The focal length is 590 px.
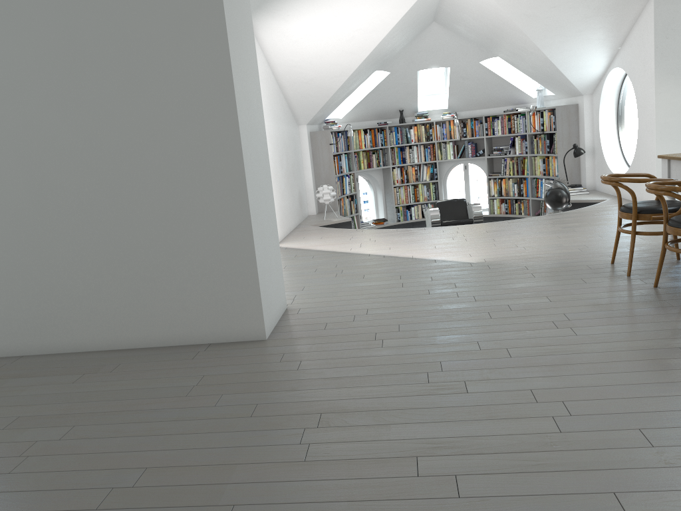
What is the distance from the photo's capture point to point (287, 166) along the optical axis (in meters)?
8.36

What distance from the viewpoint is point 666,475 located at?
196 cm

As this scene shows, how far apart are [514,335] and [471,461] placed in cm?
135

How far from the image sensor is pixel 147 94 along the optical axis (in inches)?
139

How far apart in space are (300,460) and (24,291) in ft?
8.27

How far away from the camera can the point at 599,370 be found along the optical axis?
2808 millimetres

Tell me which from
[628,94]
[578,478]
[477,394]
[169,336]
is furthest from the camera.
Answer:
[628,94]

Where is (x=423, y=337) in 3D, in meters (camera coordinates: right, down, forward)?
(0.49, 0.59, 3.49)

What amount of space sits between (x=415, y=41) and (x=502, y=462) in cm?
847

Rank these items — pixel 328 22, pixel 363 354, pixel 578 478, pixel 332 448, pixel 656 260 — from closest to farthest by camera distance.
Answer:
pixel 578 478
pixel 332 448
pixel 363 354
pixel 656 260
pixel 328 22

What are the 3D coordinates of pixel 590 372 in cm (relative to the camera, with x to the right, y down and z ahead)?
(118, 64, 279)

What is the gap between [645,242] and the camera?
5347 mm

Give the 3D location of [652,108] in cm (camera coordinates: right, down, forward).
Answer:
(369, -153, 698)

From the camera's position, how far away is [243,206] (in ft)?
11.8

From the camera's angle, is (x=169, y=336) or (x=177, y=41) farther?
(x=169, y=336)

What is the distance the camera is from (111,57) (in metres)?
3.52

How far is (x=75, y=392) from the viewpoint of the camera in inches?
126

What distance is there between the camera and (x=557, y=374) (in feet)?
9.22

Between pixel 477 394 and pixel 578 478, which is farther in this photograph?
pixel 477 394

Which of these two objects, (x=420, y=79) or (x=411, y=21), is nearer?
(x=411, y=21)

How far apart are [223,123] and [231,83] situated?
0.78ft

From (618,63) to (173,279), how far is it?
6847 mm

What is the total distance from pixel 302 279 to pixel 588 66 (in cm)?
553
